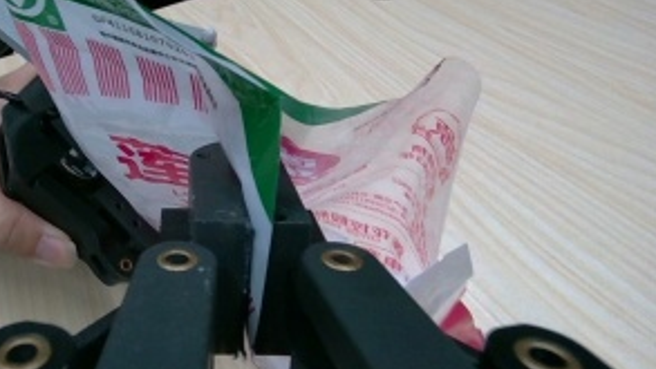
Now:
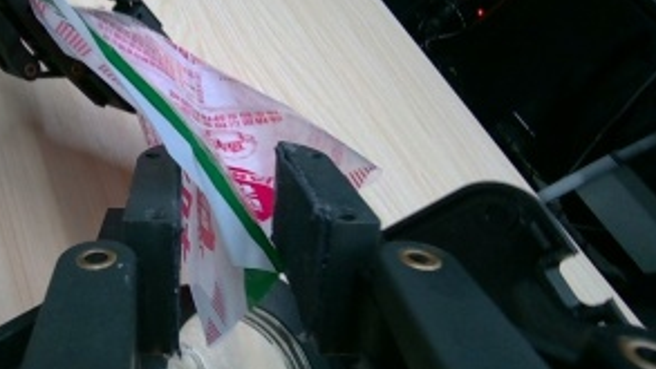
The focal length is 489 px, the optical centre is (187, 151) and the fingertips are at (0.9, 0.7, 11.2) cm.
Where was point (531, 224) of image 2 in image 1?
out of view
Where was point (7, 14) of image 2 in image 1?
[98, 210]
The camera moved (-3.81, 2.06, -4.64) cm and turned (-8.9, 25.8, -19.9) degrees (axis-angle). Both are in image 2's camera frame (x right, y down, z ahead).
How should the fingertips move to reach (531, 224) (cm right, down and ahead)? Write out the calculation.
In image 1: out of view, so can't triangulate
Depth ≈ 14.3 cm
Right of the camera ≈ 10.2 cm
Down from the camera ≈ 2.2 cm
From the fingertips = (right, down, depth) − fingertips = (10.2, 2.2, 14.3) − (0.9, 0.7, 11.2) = (9.3, 1.5, 3.1) cm
If I closed now, would that point be between the fingertips? no
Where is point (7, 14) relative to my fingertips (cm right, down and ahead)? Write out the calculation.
In image 1: (98, 210)
Lens distortion: small
Without the rotation = (98, 210) rotated by (8.9, -25.8, 19.9) degrees = (-170, 53)
Parallax in x = -170 − 7 = -177 px
Pixels from centre = -170 − 187 = -357 px
Depth = (focal length × move right − pixels from centre × move ahead) / parallax = (489 × (-3.81) − (-357) × (-4.64)) / (-177) = (-1863.09 − 1656.48) / (-177) = -3519.57 / (-177) = 19.9 cm
Right of the camera = (x − centre x) × depth / focal length = (7 − 187) × 19.9 / 489 = -7.3 cm
Down from the camera = (y − centre y) × depth / focal length = (14 − 151) × 19.9 / 489 = -5.6 cm
From the fingertips = (right, down, depth) − fingertips = (-7.3, -5.6, 19.9) − (0.9, 0.7, 11.2) = (-8.2, -6.3, 8.7) cm
If I closed now, would that point be between the fingertips? no
